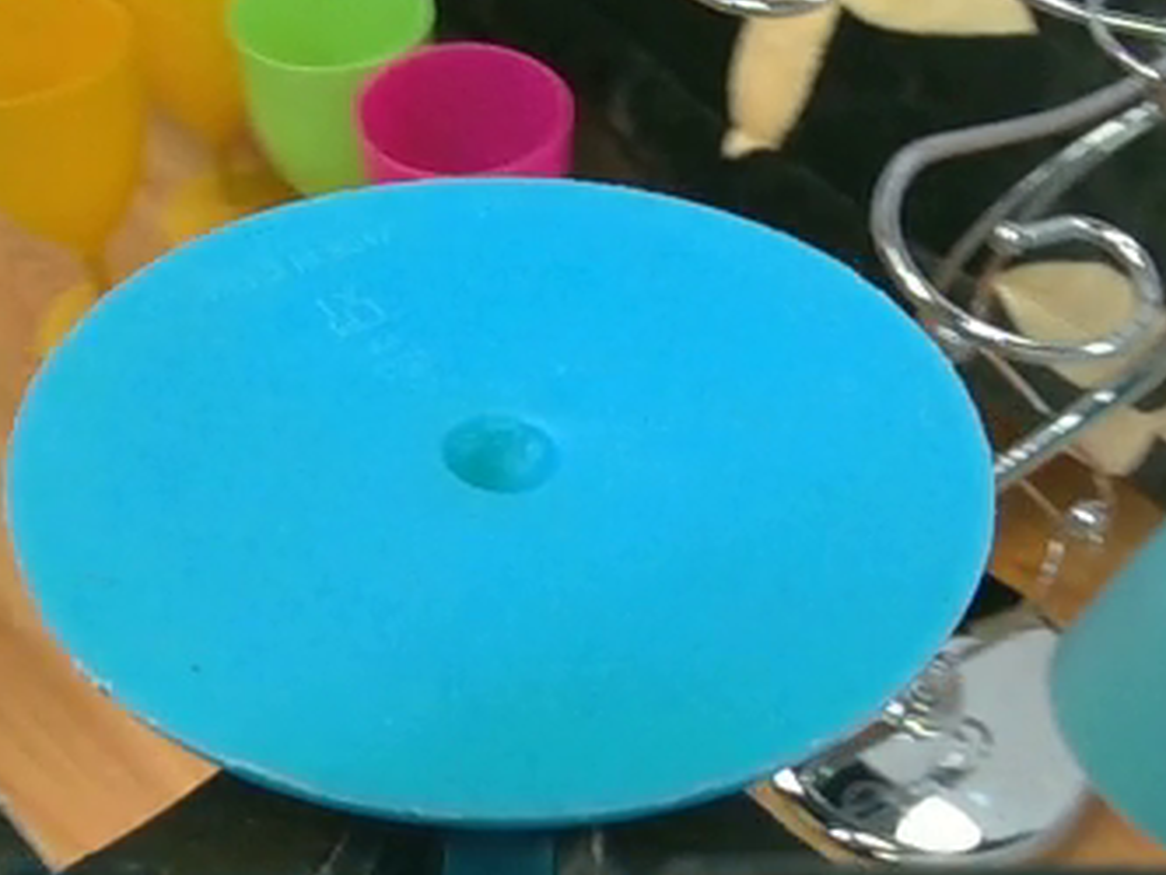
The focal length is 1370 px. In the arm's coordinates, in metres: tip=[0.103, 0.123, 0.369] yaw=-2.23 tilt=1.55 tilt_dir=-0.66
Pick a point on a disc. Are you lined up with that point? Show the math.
Disc: pixel (477, 502)
Where the gripper would land if lowered straight down: (504, 628)
Gap right in the picture ≈ -0.001 m
Gap up in the picture ≈ -0.018 m (measured parallel to the ground, though from here the point appears above the landing spot)
Picture right, in the arm's axes = (cos(yaw), sin(yaw)) = (cos(-2.23), sin(-2.23)) = (-0.612, -0.790)
Picture up, in the arm's axes = (-sin(yaw), cos(yaw)) = (0.790, -0.612)
Move = gap right · picture right + gap up · picture up = -0.001 · (-0.612, -0.790) + (-0.018) · (0.790, -0.612) = (-0.014, 0.012) m
Target = tip + move = (0.103, 0.123) + (-0.014, 0.012) = (0.089, 0.135) m
Length of the move = √((-0.014)² + 0.012²) = 0.018 m
Lined up (within 0.02 m)? 0.018 < 0.02, so yes
